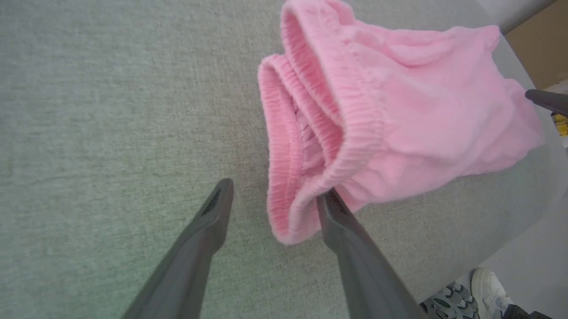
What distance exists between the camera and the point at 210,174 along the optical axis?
0.109 m

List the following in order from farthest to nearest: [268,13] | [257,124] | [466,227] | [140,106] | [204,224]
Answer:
[466,227] → [268,13] → [257,124] → [140,106] → [204,224]

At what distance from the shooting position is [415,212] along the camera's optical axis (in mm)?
162

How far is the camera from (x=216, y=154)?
4.42 inches

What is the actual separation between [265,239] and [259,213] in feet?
0.045

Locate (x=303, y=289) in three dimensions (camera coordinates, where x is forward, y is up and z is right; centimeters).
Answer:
(11.7, -7.3, 1.1)

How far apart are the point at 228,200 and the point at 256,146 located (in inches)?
1.50

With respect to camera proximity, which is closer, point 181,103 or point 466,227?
point 181,103

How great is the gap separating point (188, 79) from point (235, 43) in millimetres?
39

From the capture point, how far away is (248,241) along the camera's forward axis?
0.362 ft

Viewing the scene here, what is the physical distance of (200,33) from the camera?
0.411 ft

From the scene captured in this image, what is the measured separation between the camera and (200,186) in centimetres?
10.7

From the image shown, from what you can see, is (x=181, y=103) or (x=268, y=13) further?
(x=268, y=13)

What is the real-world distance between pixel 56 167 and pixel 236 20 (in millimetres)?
122

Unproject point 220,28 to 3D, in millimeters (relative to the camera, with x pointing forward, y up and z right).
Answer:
(132, 77, -37)

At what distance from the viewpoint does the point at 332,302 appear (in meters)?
0.123

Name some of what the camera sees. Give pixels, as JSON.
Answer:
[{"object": "waistband", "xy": [284, 146]}]

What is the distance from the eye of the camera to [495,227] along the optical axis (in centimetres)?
20.2
